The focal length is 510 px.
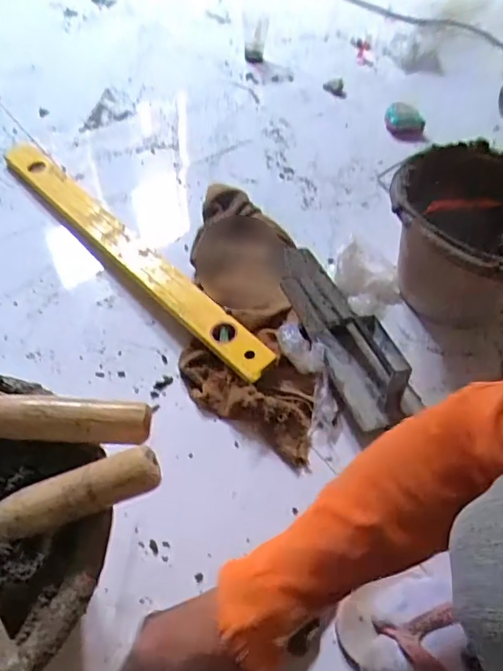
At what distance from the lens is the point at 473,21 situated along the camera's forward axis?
4.624ft

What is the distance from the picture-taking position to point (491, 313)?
774mm

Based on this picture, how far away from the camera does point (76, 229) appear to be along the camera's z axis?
77.8 cm

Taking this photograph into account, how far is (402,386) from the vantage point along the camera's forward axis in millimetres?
616

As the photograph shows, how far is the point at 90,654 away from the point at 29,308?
43.6 centimetres

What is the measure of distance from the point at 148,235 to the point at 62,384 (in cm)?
49.6

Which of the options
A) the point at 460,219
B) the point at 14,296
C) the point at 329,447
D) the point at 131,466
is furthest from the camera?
the point at 460,219

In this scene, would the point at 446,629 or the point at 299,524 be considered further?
the point at 446,629

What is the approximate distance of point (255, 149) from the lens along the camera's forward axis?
0.96m

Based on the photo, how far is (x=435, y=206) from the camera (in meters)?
0.77

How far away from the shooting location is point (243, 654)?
12.40 inches

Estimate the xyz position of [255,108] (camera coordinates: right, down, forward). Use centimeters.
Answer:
(0.8, -52.4, 117.0)

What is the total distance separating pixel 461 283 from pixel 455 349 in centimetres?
9.7

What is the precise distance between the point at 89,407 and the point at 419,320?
517 mm

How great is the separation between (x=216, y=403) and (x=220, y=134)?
57.9 centimetres

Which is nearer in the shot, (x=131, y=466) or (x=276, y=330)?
(x=131, y=466)

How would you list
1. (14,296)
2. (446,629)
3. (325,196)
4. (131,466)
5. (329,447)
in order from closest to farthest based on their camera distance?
(131,466)
(446,629)
(329,447)
(14,296)
(325,196)

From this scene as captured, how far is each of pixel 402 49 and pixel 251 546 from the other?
1.27 meters

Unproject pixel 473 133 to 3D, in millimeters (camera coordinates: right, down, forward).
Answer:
(665, -605, 1515)

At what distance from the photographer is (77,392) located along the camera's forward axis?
2.082ft

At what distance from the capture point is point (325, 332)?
0.69m

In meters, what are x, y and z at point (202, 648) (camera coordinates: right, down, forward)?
(-0.031, 0.197, 0.319)

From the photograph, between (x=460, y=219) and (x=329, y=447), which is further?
(x=460, y=219)
